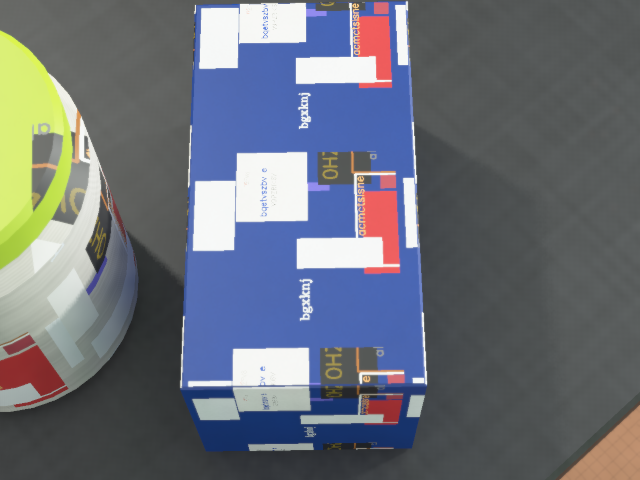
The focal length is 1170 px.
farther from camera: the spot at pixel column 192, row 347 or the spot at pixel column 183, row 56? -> the spot at pixel column 183, row 56
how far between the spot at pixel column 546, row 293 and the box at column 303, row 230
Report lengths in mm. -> 109 mm
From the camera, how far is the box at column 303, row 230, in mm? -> 340 mm
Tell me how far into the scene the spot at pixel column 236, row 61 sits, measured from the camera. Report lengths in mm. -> 364 mm
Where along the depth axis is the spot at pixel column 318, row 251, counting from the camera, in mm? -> 337 mm
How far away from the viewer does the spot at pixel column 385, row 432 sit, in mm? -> 366 mm
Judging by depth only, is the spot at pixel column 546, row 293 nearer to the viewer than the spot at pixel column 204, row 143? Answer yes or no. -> no
